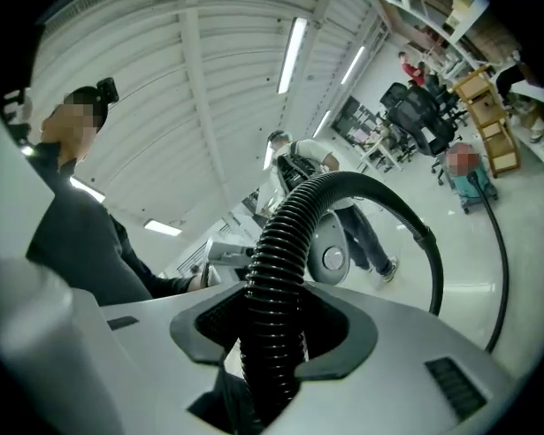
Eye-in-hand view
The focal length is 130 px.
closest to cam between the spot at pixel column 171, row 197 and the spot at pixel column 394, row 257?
The spot at pixel column 394, row 257 is closer to the camera.

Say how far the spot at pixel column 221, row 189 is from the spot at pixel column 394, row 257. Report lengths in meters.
They're about 3.98 metres apart.

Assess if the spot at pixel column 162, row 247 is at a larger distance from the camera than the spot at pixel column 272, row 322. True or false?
true

